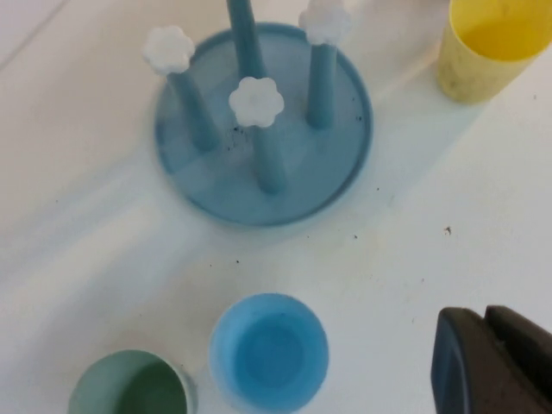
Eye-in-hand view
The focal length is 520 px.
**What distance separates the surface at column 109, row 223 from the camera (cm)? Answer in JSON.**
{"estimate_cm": 48.4}

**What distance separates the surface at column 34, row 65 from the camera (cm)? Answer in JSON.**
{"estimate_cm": 53.6}

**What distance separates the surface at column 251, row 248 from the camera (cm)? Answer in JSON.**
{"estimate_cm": 47.0}

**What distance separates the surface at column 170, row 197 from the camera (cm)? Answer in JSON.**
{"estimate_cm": 48.8}

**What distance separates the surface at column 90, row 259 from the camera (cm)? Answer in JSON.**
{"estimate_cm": 47.5}

